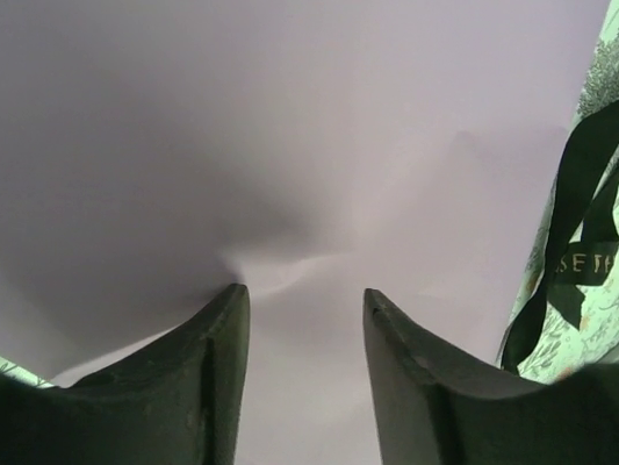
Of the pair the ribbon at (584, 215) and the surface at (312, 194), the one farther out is the ribbon at (584, 215).
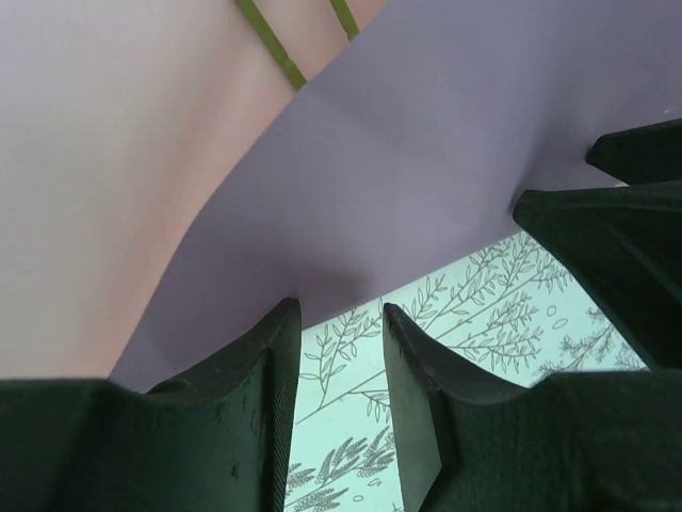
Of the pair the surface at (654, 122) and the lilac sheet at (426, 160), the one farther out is the surface at (654, 122).
